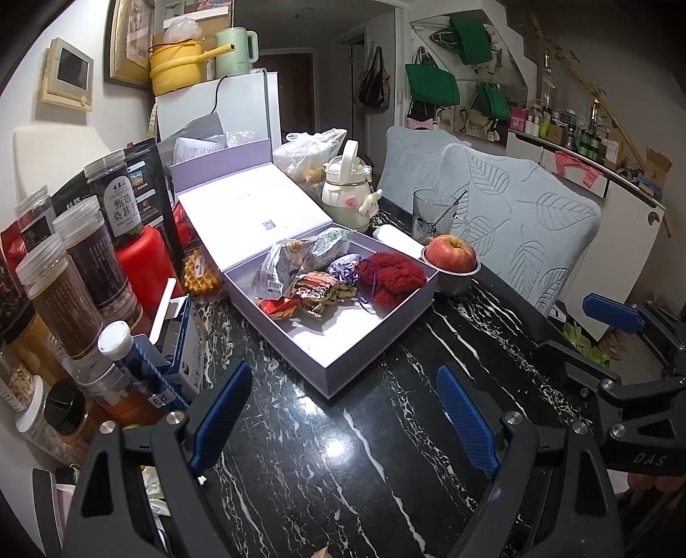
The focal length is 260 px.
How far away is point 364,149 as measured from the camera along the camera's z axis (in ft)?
8.550

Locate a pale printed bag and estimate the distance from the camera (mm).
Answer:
[332, 247], 404 mm

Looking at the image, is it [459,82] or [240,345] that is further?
[459,82]

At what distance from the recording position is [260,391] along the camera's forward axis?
0.277 m

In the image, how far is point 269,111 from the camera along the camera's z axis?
2.896 feet

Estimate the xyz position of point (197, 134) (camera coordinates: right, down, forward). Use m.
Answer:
(-0.356, -0.384, 0.496)

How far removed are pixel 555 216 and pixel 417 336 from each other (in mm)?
429

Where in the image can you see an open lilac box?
(339,361)

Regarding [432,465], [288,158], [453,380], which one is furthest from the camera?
[288,158]

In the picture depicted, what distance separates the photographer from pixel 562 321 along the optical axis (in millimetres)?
1128

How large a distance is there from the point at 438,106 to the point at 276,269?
83.09 inches

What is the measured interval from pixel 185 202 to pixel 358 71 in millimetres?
3054

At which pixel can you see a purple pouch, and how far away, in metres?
(345, 271), 0.374 metres

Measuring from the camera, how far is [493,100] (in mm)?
1633

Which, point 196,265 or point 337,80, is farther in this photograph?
point 337,80

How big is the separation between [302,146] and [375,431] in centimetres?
56.6

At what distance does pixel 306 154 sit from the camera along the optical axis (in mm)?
518

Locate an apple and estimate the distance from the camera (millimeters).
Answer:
(450,253), 354 millimeters

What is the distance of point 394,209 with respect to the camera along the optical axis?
68.0 centimetres

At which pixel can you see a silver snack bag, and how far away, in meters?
(279,266), 0.346 meters

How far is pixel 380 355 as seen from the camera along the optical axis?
1.045ft

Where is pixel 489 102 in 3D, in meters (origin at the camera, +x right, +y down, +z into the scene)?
(1.342, -1.699, 1.644)
